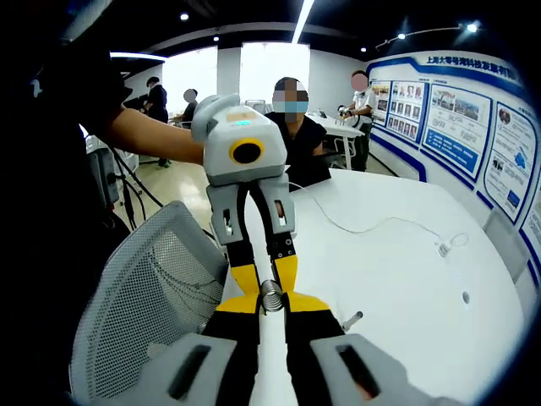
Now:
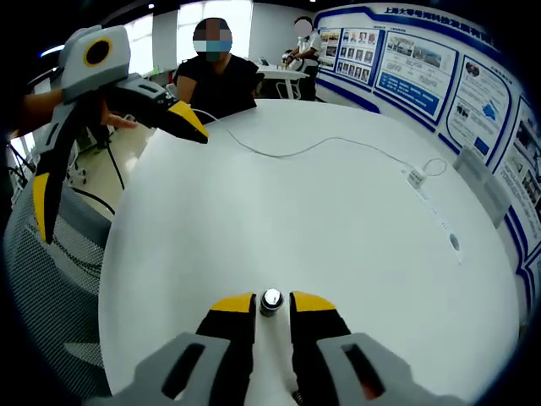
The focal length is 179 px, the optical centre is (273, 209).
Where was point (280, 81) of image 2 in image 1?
[338, 138]
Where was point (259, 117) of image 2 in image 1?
[335, 190]
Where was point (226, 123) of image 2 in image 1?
[311, 193]
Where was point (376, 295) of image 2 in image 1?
[404, 326]
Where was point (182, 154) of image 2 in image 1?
hidden
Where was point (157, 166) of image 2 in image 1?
hidden
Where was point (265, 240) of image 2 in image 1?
[348, 289]
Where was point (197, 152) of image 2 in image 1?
[295, 219]
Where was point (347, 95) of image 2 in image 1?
[396, 151]
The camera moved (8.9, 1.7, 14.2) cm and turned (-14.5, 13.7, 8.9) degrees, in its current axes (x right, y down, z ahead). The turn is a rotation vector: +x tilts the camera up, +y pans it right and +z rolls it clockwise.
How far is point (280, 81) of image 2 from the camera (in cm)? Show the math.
In image 1: (338, 138)
Lens distortion: too large to triangulate
Depth by eye ≈ 176.9 cm
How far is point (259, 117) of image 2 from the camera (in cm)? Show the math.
In image 1: (335, 190)
Lens distortion: too large to triangulate
Depth by eye ≈ 44.1 cm
